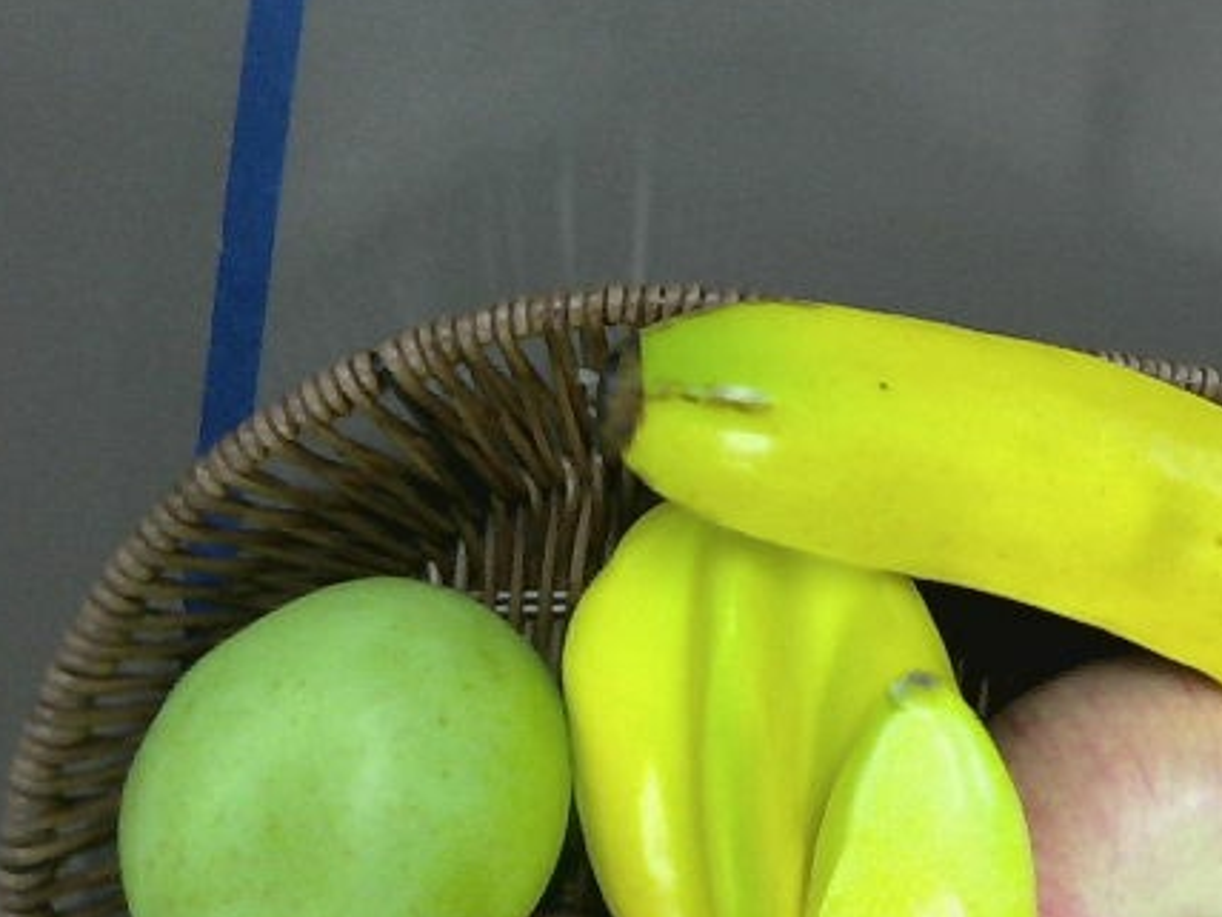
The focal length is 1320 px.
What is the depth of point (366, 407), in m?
0.22
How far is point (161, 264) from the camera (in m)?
0.26
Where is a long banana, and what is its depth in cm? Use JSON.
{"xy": [1029, 472], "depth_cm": 20.3}
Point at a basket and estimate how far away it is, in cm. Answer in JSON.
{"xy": [438, 452], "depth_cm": 24.2}
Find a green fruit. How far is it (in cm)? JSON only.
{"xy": [344, 815], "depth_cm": 19.4}
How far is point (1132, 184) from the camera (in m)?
0.28
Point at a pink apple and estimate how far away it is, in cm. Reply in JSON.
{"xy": [1206, 847], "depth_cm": 21.7}
